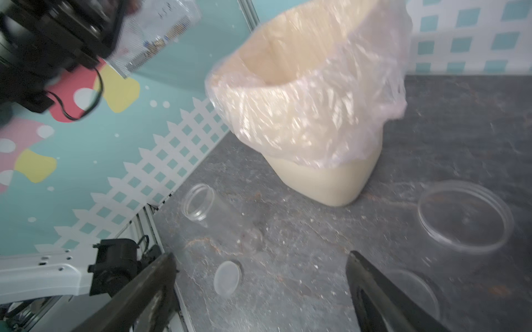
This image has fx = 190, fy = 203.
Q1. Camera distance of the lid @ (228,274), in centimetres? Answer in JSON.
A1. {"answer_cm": 36.4}

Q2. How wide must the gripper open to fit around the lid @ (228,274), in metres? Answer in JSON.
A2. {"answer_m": 0.053}

